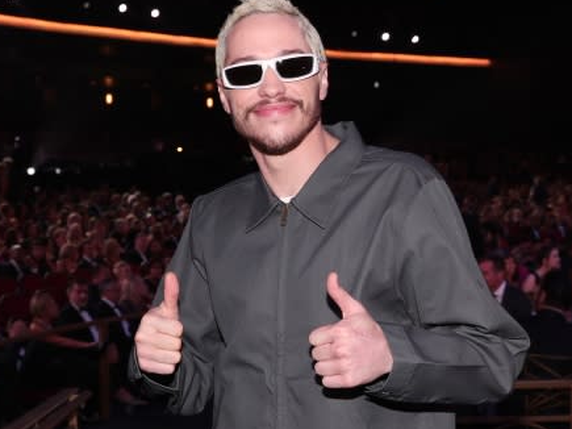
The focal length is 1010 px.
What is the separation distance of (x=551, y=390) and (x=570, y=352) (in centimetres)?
27

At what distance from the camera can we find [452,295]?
5.46 feet

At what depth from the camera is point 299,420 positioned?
1734mm

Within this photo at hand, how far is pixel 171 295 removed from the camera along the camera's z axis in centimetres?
181

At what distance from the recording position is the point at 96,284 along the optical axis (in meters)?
9.84

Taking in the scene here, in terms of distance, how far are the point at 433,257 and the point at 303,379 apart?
0.31 metres

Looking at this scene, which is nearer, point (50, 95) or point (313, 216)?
point (313, 216)

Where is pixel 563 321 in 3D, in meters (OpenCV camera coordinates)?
(1.58, 0.61, 5.78)

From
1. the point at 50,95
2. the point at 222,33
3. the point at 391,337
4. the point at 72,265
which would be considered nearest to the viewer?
the point at 391,337

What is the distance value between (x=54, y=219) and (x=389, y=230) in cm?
1378

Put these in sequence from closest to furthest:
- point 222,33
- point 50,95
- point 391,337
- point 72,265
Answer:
1. point 391,337
2. point 222,33
3. point 72,265
4. point 50,95

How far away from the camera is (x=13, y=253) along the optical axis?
36.9ft

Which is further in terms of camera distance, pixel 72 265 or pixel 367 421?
pixel 72 265

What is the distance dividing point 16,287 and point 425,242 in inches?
360

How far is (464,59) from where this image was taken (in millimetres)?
32393

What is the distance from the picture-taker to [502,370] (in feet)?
5.44

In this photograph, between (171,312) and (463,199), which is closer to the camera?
(171,312)

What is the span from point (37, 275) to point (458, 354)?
31.4 ft

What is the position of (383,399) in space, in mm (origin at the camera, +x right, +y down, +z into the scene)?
(163, 310, 1699)

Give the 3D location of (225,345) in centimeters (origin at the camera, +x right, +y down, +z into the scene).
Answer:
(-11, 24, 190)

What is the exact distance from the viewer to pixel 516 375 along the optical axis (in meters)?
1.72

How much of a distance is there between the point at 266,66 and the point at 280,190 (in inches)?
9.1

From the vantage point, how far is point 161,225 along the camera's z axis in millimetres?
13705
